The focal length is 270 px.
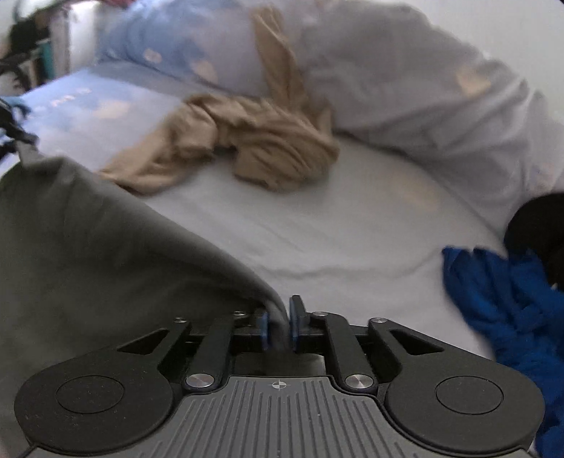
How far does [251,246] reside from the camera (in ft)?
0.963

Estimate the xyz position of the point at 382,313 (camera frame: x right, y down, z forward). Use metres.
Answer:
(0.109, 0.090, 0.268)

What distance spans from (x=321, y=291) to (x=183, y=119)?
0.922ft

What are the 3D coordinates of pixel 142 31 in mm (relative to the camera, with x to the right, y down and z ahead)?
(-373, -538, 515)

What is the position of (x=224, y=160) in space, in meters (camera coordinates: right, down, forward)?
(-0.082, -0.099, 0.377)

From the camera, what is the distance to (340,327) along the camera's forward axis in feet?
0.282

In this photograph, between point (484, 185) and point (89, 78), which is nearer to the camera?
point (484, 185)

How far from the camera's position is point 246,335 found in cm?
8.6

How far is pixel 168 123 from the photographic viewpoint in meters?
0.321

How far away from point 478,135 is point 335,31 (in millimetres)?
319

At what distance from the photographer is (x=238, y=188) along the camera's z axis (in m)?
0.348

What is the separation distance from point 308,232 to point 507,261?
1.255 feet

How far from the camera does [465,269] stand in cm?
32.0

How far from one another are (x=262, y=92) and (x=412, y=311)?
433mm

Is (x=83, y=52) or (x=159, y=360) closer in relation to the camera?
(x=159, y=360)

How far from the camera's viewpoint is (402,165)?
19.76 inches

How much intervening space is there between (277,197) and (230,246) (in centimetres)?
10.3

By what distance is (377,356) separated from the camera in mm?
73

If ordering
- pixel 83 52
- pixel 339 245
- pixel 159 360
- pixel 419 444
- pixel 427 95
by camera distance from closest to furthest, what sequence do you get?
pixel 419 444
pixel 159 360
pixel 339 245
pixel 427 95
pixel 83 52

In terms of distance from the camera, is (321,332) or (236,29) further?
(236,29)

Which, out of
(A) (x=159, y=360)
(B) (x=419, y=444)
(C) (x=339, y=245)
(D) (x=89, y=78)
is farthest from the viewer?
(D) (x=89, y=78)

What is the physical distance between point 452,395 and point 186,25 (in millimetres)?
709

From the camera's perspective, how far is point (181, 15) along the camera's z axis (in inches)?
18.57
